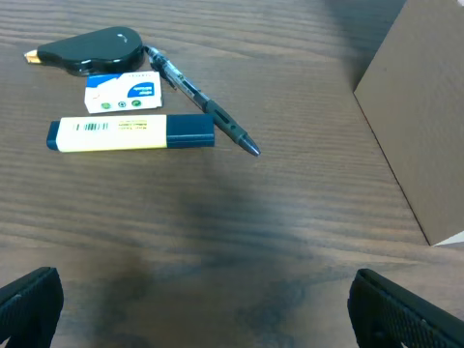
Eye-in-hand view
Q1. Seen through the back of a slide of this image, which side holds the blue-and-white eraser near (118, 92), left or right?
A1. Right.

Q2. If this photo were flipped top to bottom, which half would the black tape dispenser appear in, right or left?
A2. Left.

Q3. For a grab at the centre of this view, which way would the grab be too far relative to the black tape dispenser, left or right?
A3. Right.

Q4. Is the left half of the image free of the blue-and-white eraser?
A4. No.

